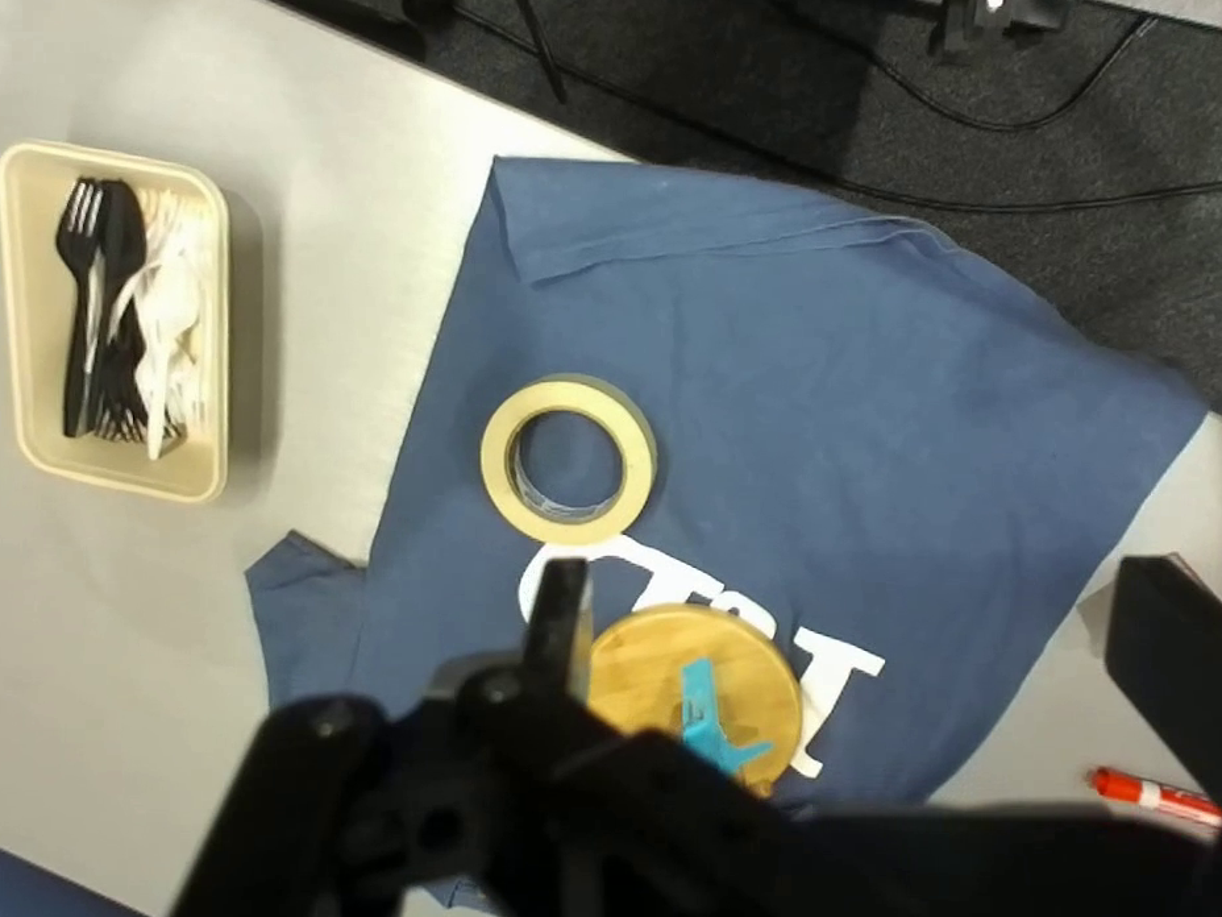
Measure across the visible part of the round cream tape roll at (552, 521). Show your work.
Physical span ~ 11.6 cm
Edge pixels: (481, 459), (655, 459)
Span in pixels = 655 - 481 = 174 px
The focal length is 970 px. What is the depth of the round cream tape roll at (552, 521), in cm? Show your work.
Depth = focal length * physical span / span in pixels = 970 * 11.6 / 174 = 64.7 cm
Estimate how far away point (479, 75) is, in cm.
135.4
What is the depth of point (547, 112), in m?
1.345
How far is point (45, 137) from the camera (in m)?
0.664
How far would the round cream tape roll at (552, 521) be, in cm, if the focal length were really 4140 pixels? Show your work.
Depth = focal length * physical span / span in pixels = 4140 * 11.6 / 174 = 276.0 cm
